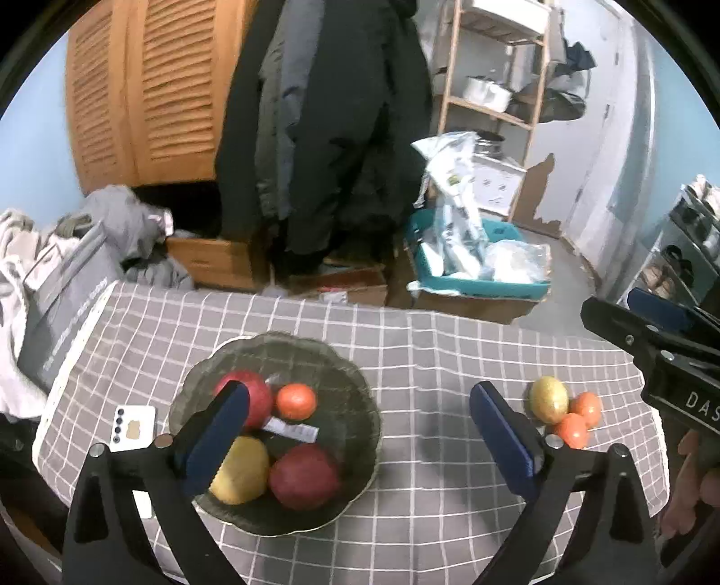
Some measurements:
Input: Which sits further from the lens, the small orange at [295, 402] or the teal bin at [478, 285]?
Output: My answer is the teal bin.
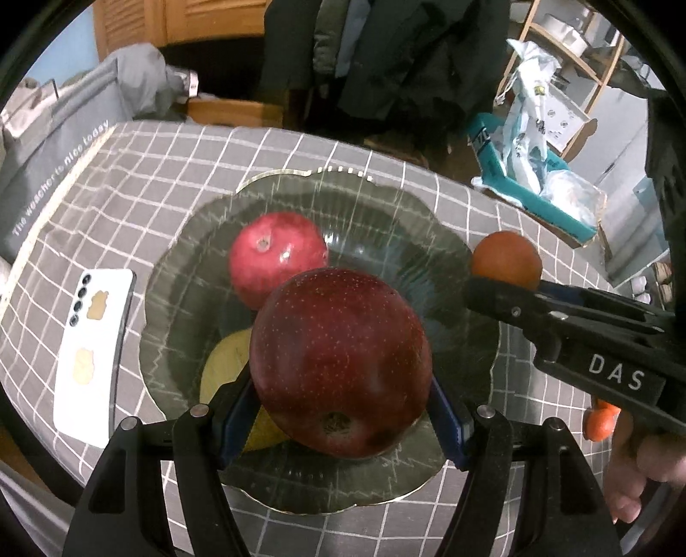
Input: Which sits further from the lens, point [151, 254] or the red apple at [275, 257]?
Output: My answer is point [151, 254].
